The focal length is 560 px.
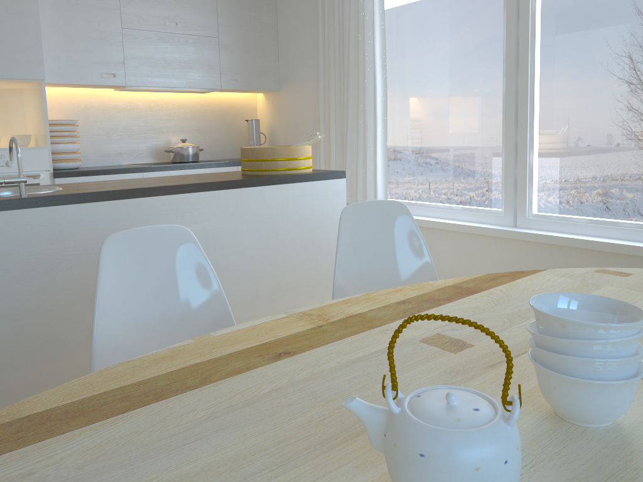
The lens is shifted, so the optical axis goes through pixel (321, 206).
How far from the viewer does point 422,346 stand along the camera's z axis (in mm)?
1066

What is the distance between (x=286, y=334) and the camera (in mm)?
1151

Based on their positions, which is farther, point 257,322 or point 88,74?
point 88,74

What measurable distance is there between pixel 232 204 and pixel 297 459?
1.85 m

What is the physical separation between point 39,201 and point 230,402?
1454mm

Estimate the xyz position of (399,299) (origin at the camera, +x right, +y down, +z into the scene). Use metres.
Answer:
(0.19, 0.23, 1.37)

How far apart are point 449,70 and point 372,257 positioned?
2143mm

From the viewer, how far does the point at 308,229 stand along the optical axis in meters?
2.78

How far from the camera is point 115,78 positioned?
4077 millimetres

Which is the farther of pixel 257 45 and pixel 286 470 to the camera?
pixel 257 45

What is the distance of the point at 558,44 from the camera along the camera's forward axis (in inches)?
122

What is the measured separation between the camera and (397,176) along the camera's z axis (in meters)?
4.15

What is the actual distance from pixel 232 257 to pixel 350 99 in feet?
6.68

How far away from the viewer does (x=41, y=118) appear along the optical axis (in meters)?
3.71

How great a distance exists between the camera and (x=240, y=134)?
17.2 feet

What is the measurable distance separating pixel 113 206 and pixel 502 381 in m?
1.69

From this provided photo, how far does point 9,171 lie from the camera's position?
3528 mm

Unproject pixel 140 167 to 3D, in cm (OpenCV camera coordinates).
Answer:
(-132, -28, 405)

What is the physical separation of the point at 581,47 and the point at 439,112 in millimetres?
1011

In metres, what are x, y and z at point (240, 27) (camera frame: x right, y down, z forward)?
(-0.69, -1.51, 4.71)

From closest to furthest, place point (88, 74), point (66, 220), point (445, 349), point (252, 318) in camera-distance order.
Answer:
1. point (445, 349)
2. point (66, 220)
3. point (252, 318)
4. point (88, 74)

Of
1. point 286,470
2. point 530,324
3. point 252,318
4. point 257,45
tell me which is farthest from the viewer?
point 257,45

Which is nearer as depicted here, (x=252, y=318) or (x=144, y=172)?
(x=252, y=318)
